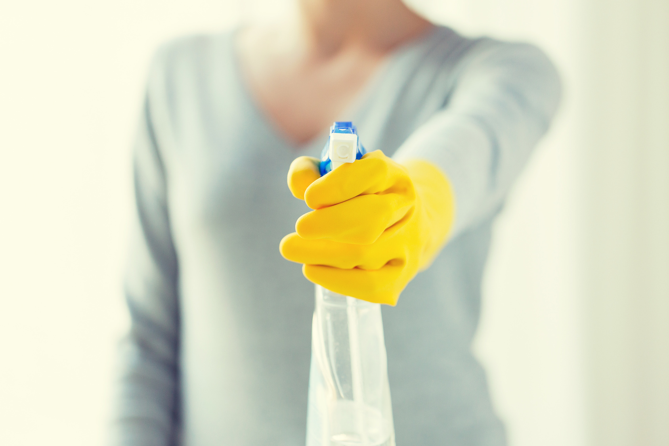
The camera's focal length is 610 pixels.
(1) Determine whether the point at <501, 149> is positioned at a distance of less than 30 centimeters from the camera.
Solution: Nope
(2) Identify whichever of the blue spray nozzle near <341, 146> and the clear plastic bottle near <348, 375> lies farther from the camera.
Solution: clear plastic bottle
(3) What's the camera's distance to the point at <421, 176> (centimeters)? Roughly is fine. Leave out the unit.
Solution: 43
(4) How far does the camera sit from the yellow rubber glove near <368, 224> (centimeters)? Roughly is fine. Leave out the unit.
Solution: 34
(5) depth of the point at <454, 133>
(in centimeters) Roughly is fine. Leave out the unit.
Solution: 47
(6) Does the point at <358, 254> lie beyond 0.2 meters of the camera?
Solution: Yep
